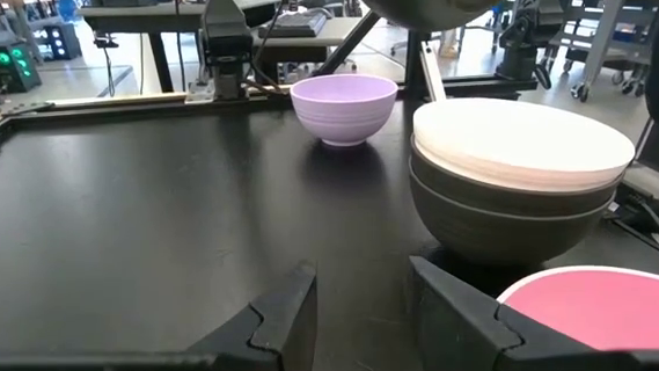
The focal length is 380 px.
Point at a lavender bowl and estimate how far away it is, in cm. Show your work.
Position in the image: (344, 102)
Opposite edges: (295, 110), (390, 110)
Apparent span = 390 - 295 = 95 px
Physical span: about 12.6 cm
Depth = focal length * physical span / apparent span = 380 * 12.6 / 95 = 50.4 cm
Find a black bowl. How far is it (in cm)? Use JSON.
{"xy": [493, 238], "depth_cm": 25.5}
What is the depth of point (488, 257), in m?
0.273
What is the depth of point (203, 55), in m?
0.642
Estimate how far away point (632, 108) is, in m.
3.514
